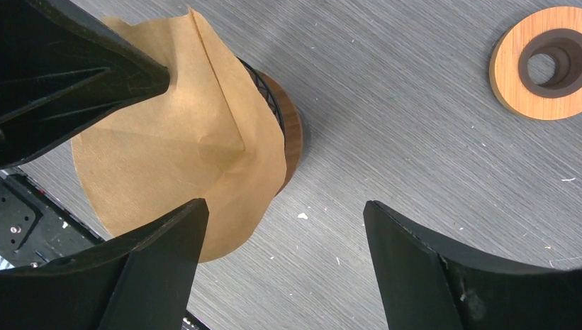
### Along the viewing direction, how far away is the point at (91,226)? A rough figure will do.
The point at (91,226) appears at a camera distance of 39cm.

### Which of these two is further from the camera: the point at (174,232), the point at (320,72)?
Between the point at (174,232) and the point at (320,72), the one lying at greater depth is the point at (320,72).

### What's the difference between how far the point at (304,125) is and how far the point at (66,133) is from the camera? A rough figure will do.
The front-to-back separation from the point at (66,133) back to the point at (304,125) is 22cm.

### What's the distance between the point at (66,133) and the point at (304,125)? A rough figure will do.
The direct distance between the point at (66,133) and the point at (304,125) works out to 24cm.

